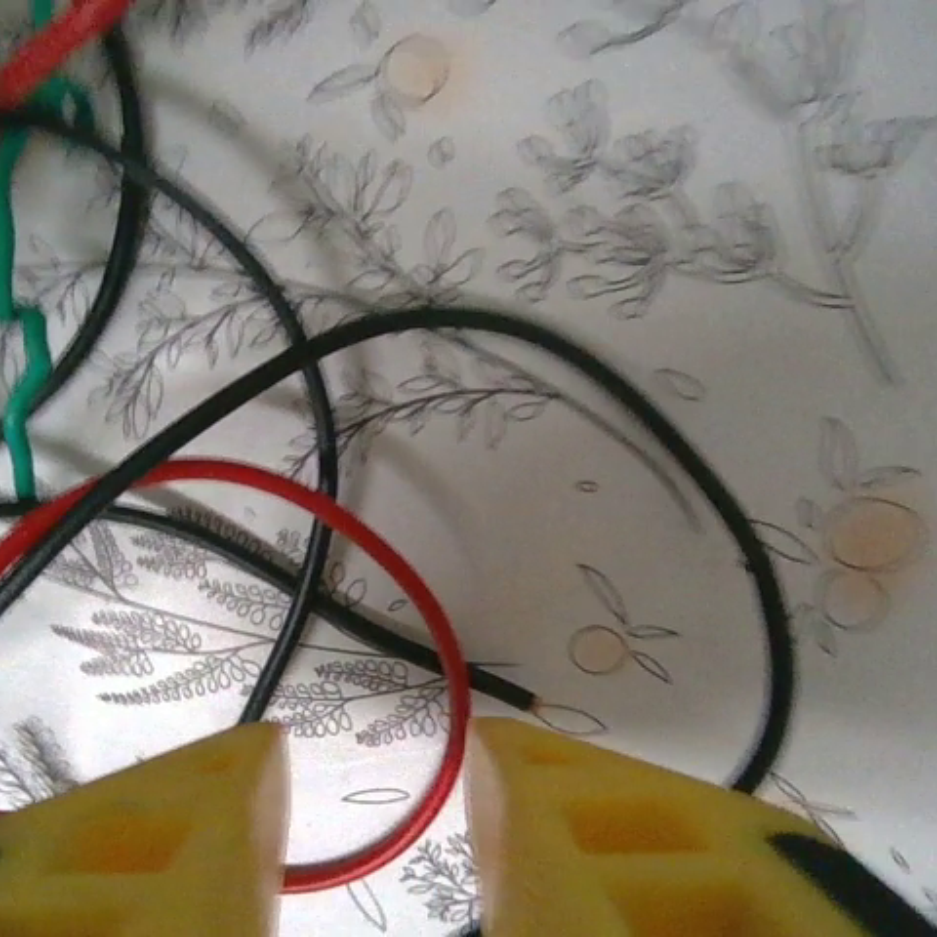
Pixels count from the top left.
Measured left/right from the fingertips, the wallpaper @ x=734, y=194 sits 50 millimetres to the right.
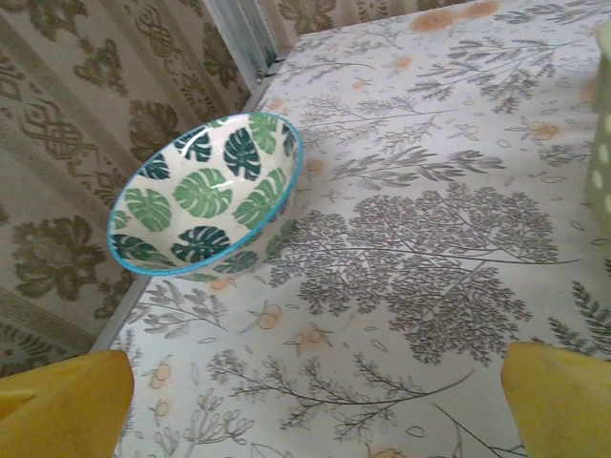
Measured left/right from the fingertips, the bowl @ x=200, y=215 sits 77 millimetres to the left.
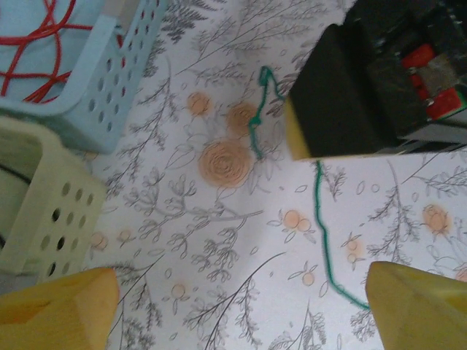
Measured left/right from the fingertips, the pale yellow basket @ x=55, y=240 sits 102 millimetres to the left.
